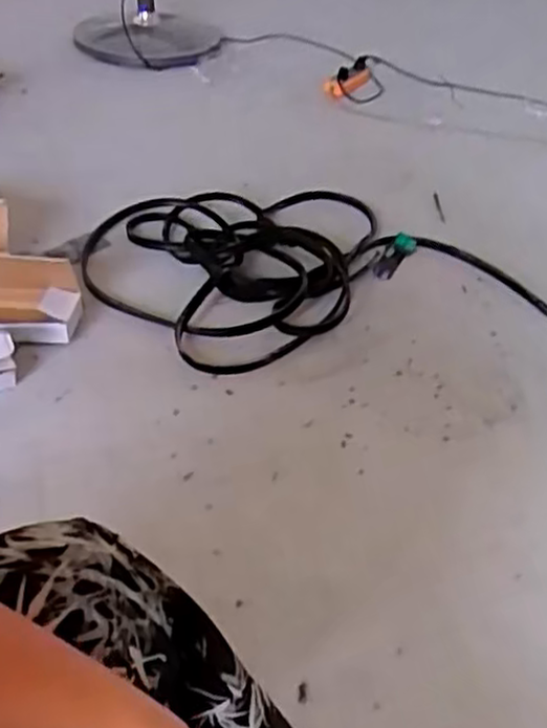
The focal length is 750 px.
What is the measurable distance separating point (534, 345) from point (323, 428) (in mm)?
454

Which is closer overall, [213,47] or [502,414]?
[502,414]

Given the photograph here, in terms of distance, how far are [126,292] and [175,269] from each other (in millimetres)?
104

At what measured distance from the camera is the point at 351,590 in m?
0.929

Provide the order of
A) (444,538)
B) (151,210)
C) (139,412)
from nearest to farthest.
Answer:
(444,538)
(139,412)
(151,210)

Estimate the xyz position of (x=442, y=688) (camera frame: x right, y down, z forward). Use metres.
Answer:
(0.189, 0.363, 0.836)

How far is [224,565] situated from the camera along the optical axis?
3.065ft

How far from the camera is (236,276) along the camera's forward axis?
1.388 metres

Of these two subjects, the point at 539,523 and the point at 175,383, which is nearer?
the point at 539,523

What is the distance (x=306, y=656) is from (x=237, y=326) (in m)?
0.599

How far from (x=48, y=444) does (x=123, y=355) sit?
19.5cm

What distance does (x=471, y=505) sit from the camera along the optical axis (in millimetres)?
1043

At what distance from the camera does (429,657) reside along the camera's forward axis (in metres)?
0.862

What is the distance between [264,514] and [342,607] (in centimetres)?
16.1

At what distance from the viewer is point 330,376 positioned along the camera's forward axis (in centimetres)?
121.5

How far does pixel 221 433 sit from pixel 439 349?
427 mm

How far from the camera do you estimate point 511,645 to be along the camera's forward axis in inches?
34.18

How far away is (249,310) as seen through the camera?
132.1 cm

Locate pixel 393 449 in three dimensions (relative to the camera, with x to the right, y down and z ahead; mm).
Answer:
(179, 128, 1115)

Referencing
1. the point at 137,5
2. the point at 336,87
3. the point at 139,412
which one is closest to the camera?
the point at 139,412

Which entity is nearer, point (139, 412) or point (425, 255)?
point (139, 412)

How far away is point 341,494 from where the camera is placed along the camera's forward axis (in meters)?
1.039

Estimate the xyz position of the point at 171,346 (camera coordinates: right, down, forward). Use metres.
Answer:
(-0.167, -0.029, 1.245)
